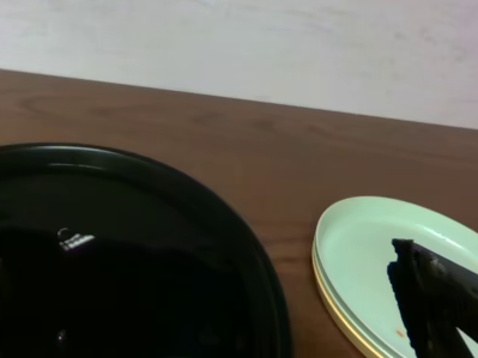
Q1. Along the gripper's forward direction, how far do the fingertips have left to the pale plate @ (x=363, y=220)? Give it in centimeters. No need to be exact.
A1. About 24cm.

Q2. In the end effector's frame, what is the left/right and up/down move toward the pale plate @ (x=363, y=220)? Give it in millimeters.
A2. You'd move 165mm right and 154mm down.

